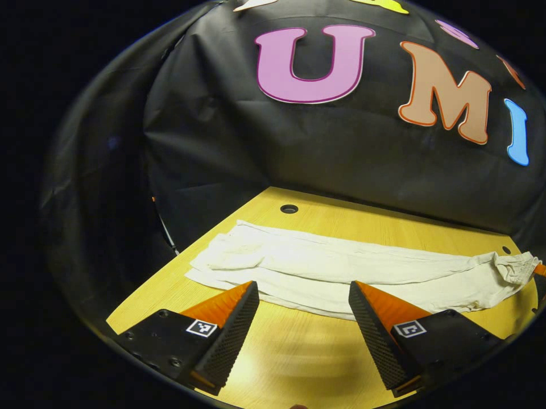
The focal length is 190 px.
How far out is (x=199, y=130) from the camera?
20.39 inches

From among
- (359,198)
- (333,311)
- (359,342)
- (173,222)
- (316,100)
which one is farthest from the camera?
(173,222)

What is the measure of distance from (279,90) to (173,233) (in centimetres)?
68.8

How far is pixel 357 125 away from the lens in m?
0.350

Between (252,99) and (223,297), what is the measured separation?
503 millimetres

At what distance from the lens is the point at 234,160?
23.18 inches

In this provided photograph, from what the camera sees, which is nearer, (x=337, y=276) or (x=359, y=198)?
(x=337, y=276)

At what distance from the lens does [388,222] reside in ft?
1.321

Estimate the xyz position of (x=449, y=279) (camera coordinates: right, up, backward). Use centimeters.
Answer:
(33.0, -17.0, -19.5)

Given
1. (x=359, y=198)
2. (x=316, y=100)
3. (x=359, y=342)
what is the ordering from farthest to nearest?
(x=359, y=198)
(x=316, y=100)
(x=359, y=342)

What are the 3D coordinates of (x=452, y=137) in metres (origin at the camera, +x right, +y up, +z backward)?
(0.395, 0.185, -0.232)

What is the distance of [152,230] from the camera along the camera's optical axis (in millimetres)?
599

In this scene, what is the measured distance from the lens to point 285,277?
0.286 m

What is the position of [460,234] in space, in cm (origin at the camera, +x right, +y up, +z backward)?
(51.5, -9.7, -29.4)

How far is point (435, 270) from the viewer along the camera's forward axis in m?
0.228

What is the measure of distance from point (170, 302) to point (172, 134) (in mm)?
544

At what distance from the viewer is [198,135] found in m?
0.525

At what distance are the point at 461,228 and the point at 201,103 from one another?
0.932 meters

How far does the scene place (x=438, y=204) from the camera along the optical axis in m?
0.354

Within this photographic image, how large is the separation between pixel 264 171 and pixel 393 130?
41.1 cm

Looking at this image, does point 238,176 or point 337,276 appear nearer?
point 337,276

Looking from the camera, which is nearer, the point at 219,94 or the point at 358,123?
the point at 358,123

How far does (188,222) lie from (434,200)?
839 millimetres
